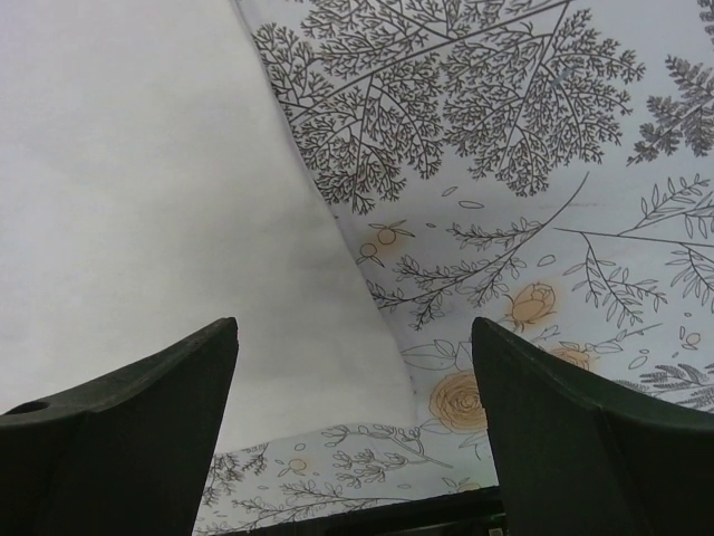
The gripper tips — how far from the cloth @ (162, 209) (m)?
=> The cloth @ (162, 209) sits 0.083 m from the gripper's fingertips.
